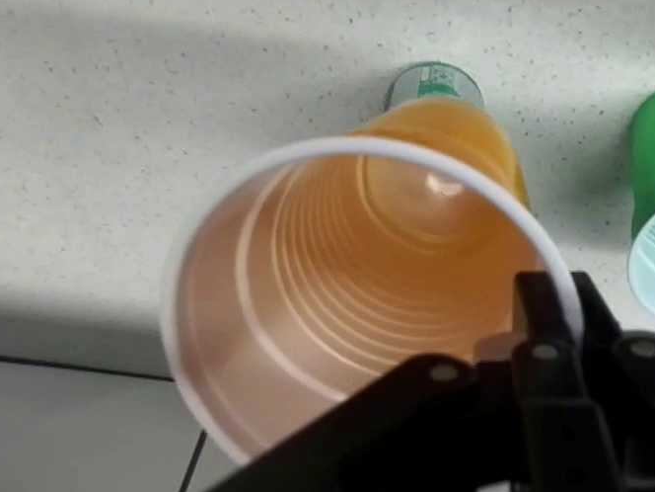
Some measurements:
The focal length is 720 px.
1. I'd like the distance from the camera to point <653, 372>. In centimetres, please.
11.5 cm.
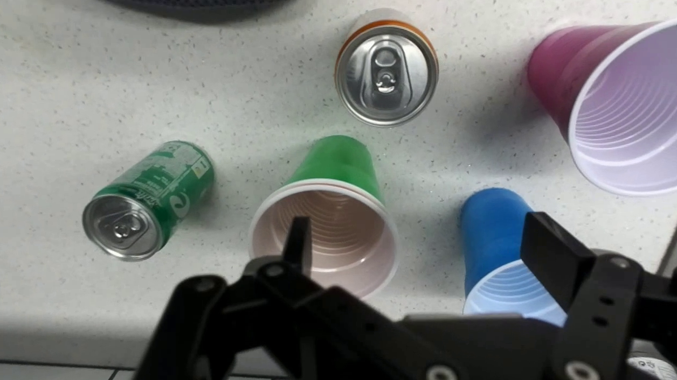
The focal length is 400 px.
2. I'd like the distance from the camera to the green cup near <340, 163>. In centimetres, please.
25.8 cm.
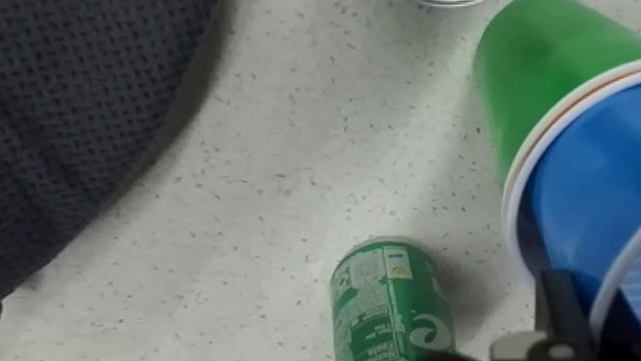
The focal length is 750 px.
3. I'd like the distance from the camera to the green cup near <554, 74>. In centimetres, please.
22.6 cm.
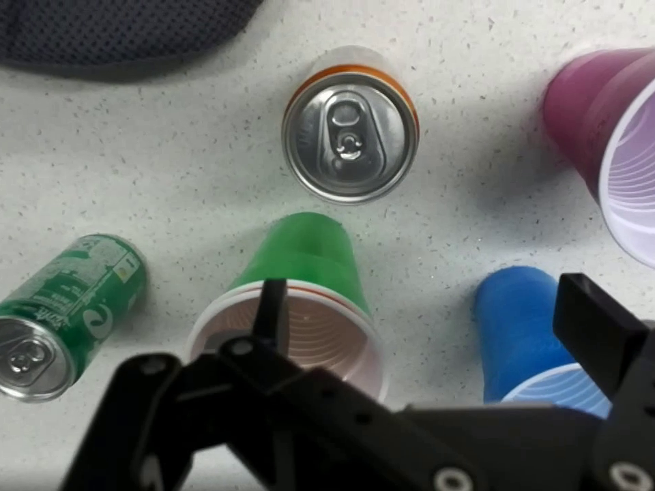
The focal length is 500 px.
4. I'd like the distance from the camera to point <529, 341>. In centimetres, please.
25.9 cm.
